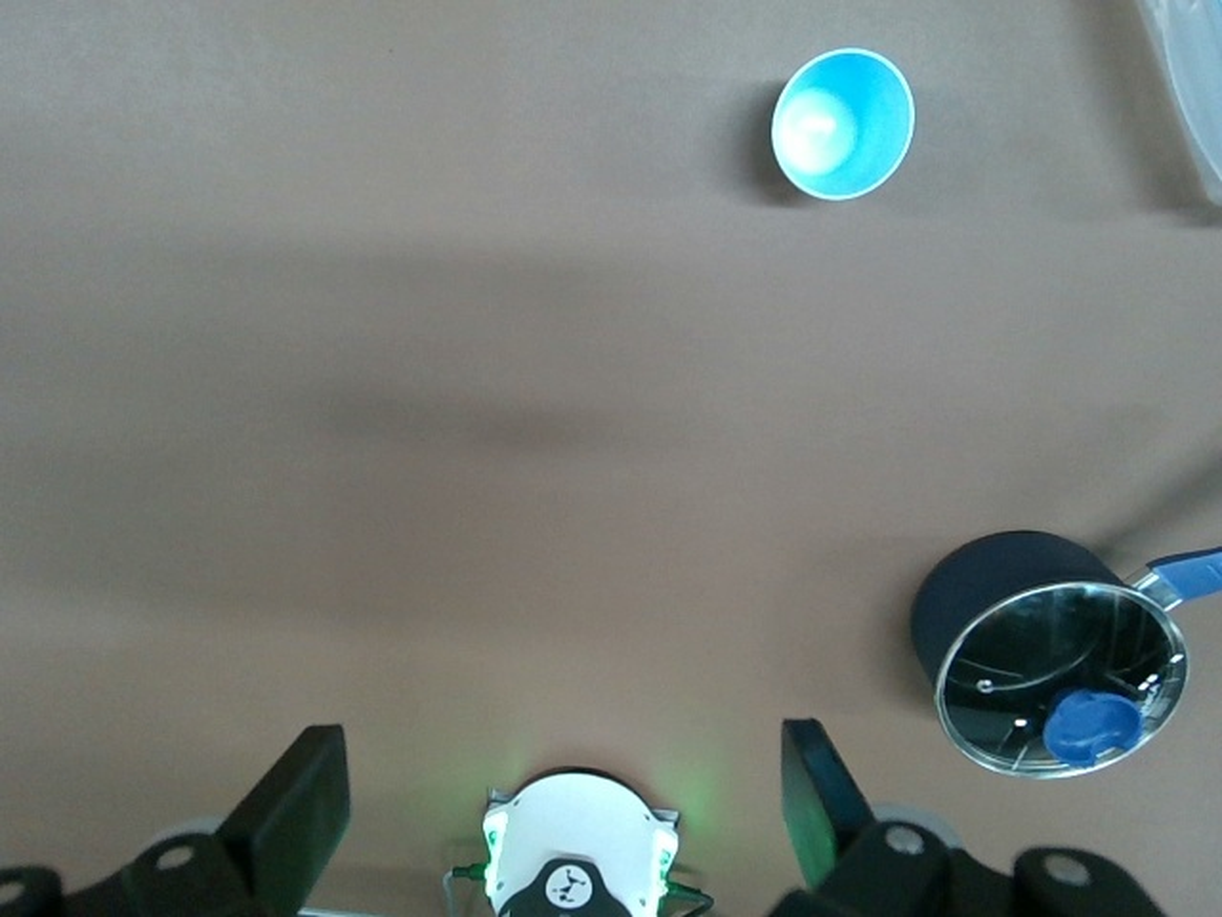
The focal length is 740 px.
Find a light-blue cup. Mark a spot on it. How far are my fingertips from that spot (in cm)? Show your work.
Where the fingertips would meet: pixel (567, 730), depth ~ 16.4 cm
Light-blue cup: pixel (846, 113), depth ~ 45.5 cm
Ahead = object depth - fingertip depth = 45.5 - 16.4 = 29.1 cm
Right of the fingertips ~ 15.4 cm
Down from the fingertips ~ -27.5 cm
Straight-line distance = sqrt(ahead**2 + right**2 + down**2) = sqrt(29.1**2 + 15.4**2 + (-27.5)**2) = 42.9 cm
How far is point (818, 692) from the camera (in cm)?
64.4
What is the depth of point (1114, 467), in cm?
54.8
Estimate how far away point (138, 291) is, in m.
0.554
